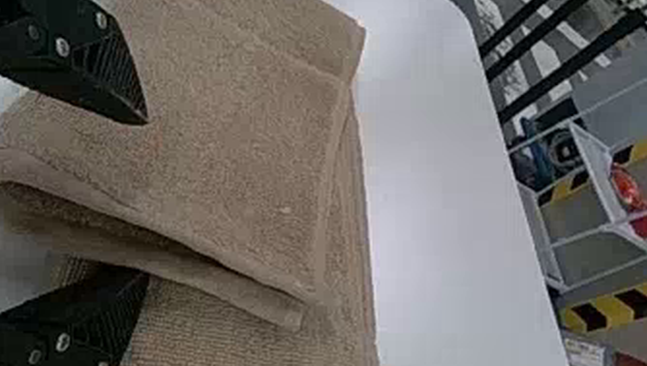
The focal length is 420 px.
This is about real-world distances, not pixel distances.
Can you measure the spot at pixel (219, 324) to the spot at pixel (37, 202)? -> 97 mm.
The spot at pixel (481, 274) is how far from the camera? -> 342 mm.
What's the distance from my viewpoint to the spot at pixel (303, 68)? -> 311 mm.
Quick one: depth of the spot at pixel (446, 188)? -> 381 mm.
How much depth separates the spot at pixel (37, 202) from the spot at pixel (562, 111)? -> 2254 mm.
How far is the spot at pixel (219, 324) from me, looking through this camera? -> 196 mm.
